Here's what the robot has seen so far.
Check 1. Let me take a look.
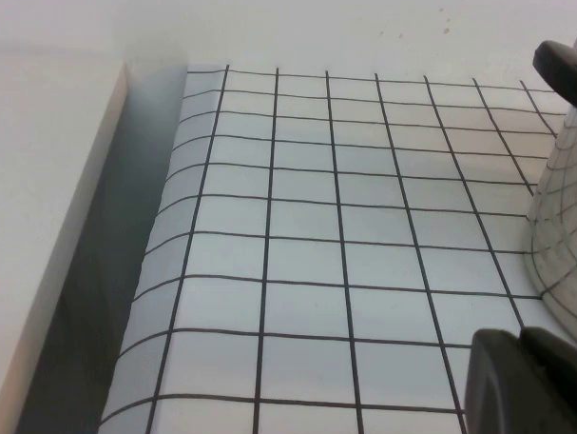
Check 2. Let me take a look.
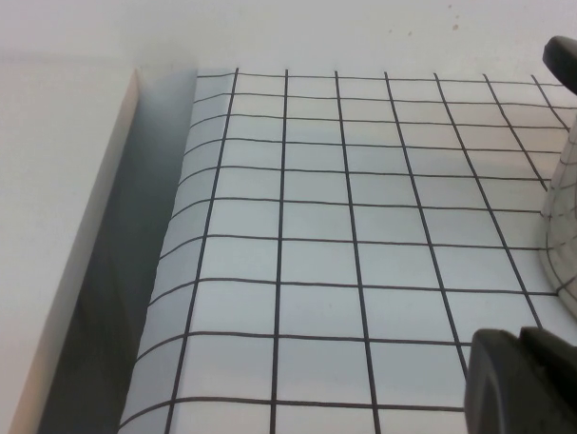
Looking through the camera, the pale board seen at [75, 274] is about 345 millimeters away.
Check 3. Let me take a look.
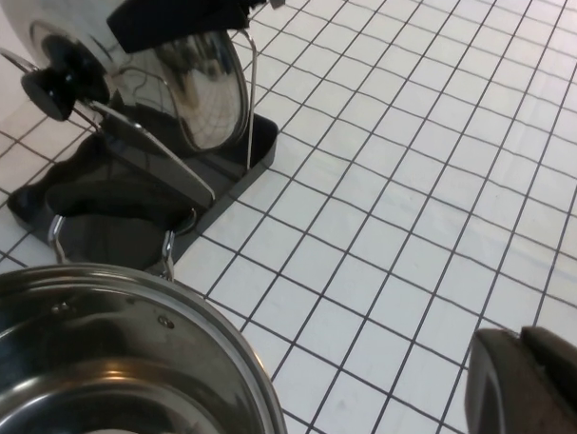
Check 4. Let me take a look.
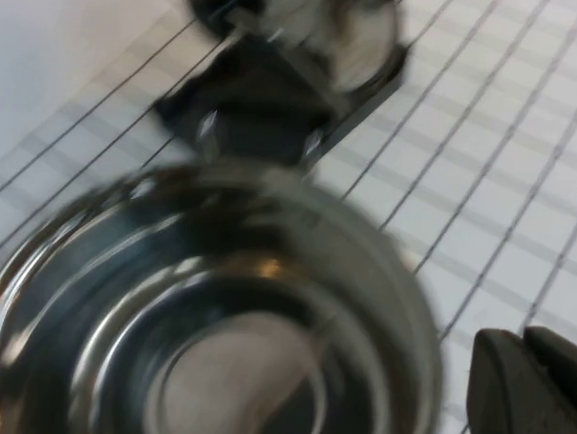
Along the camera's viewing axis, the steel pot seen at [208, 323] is 404 millimeters out.
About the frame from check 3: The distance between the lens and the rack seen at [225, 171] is 538 millimeters.
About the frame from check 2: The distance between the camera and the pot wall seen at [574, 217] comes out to 300 millimeters.
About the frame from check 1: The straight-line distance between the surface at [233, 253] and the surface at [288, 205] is 60 millimeters.
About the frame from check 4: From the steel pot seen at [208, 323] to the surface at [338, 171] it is 167 millimeters.
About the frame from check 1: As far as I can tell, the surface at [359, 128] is 464 millimeters from the camera.
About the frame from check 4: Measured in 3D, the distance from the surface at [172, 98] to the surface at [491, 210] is 286 millimeters.
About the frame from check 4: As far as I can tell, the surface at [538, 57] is 524 millimeters from the camera.
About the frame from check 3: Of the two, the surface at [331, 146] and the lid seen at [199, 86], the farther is the surface at [331, 146].
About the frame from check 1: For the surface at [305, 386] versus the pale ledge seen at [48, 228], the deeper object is the pale ledge seen at [48, 228].
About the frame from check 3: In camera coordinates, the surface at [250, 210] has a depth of 514 millimeters.
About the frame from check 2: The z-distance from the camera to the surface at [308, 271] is 337 millimeters.
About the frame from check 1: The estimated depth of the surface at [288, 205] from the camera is 384 millimeters.
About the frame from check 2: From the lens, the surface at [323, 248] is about 353 millimeters away.
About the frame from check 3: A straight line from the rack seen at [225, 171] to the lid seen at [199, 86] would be 177 millimeters long.
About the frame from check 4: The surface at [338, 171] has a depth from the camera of 476 millimeters.
